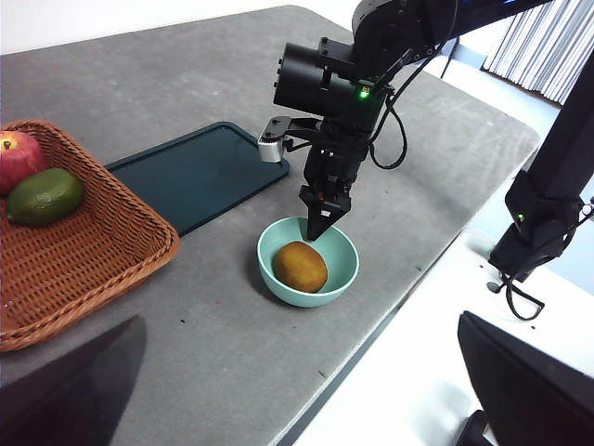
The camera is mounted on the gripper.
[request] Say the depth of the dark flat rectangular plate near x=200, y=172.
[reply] 63.0 cm
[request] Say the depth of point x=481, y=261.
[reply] 62.3 cm
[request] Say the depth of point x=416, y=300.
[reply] 54.9 cm
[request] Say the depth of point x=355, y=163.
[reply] 46.9 cm
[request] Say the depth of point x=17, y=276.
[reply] 43.8 cm
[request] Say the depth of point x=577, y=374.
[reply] 8.6 cm
